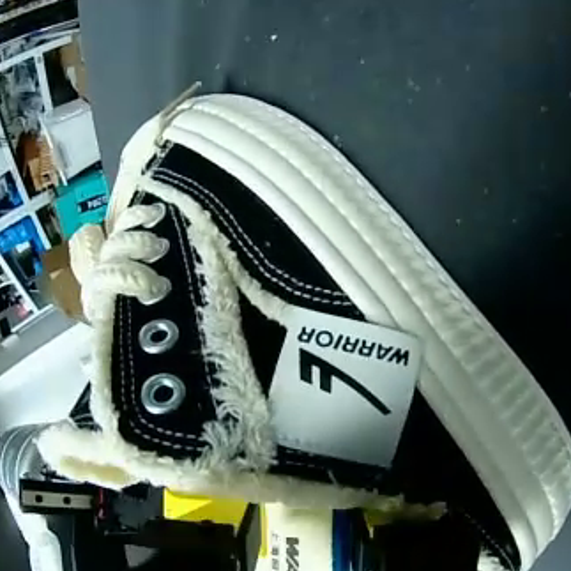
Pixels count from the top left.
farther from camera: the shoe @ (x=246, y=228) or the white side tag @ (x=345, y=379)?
shoe
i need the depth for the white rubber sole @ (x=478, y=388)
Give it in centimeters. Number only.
8.7
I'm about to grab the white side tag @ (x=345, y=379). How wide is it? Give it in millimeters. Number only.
33
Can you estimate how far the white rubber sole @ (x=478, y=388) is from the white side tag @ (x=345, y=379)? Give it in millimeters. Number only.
35
